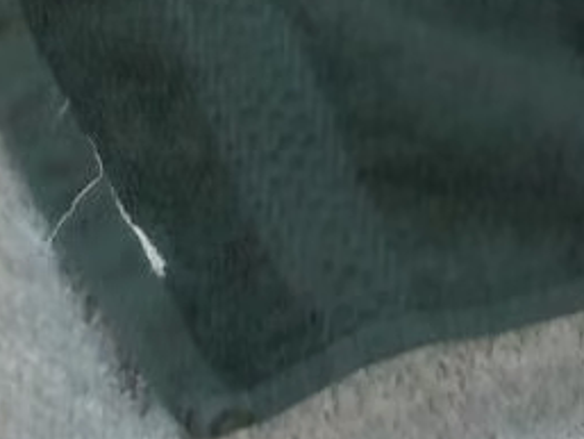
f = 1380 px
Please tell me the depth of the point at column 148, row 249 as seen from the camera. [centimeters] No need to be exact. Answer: about 30 centimeters
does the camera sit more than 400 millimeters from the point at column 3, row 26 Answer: no
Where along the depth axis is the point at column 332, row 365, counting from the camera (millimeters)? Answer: about 303 millimeters
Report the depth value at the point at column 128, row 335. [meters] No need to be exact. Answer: about 0.29 meters
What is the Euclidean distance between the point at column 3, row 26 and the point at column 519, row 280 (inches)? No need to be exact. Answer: about 5 inches
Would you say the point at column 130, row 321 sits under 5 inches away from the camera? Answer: no
